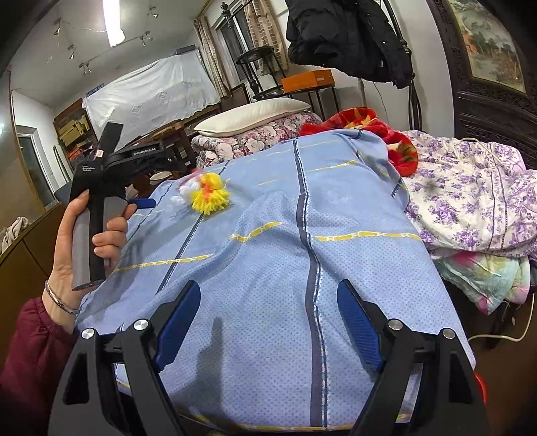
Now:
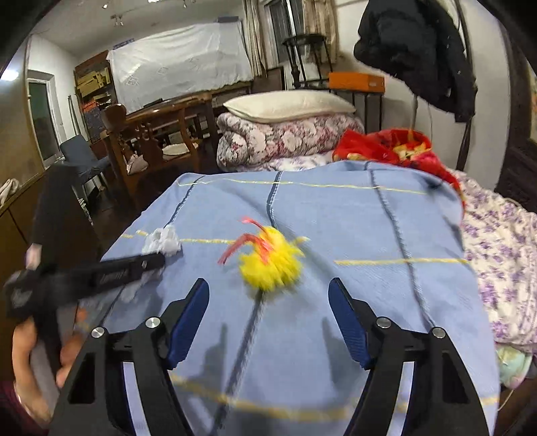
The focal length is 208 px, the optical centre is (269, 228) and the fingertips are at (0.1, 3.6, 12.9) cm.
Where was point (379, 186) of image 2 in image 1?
[297, 146]
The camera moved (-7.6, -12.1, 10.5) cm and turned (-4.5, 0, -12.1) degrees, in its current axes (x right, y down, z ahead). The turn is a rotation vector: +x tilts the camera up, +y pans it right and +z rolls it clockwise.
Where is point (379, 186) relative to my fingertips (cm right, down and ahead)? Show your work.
Match in image 1: (297, 146)
Lens distortion: too large to triangulate
Depth ≈ 29.1 cm
Right of the camera ≈ 17.4 cm
Down from the camera ≈ -6.7 cm
Offset = (right, down, depth) − fingertips = (17.4, -6.7, 29.1) − (0.1, 3.6, 12.9) = (17.3, -10.3, 16.2) cm
Would closing now pinch that exact spot? no
